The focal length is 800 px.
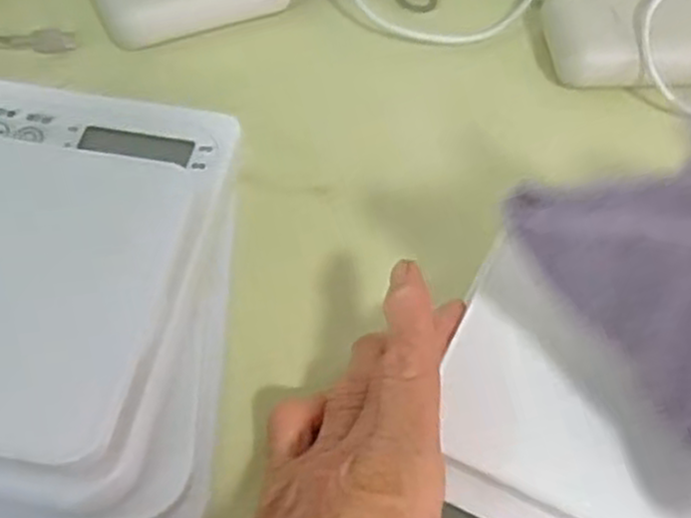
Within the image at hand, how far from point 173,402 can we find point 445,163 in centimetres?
19.6

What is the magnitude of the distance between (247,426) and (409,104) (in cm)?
20.3

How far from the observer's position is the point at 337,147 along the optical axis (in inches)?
16.11

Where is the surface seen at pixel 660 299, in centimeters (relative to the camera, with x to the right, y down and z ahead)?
(9.7, 1.3, 24.8)

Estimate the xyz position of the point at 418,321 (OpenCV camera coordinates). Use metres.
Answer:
(0.025, 0.022, 0.277)

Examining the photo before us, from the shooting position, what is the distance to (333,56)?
1.470 feet

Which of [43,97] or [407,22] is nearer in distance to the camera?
[43,97]

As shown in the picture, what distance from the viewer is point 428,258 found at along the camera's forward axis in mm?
371

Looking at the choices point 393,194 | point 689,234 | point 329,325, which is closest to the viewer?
point 689,234

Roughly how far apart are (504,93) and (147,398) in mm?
268

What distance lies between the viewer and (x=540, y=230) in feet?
0.843

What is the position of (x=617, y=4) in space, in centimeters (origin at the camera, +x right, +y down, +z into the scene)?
(14.8, -13.8, 44.3)

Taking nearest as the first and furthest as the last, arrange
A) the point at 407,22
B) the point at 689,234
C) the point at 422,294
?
the point at 689,234 < the point at 422,294 < the point at 407,22

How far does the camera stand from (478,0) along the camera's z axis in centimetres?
48.2

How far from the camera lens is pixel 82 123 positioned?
343 millimetres

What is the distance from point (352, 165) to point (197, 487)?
18.4cm

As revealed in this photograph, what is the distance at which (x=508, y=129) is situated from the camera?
0.424 m

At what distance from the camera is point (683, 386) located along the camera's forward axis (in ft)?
0.819

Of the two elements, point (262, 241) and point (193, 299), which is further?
point (262, 241)

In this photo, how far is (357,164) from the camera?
405 millimetres

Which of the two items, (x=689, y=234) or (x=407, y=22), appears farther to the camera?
(x=407, y=22)

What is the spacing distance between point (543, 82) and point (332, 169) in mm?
134

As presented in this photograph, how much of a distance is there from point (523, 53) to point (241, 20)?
0.161 m
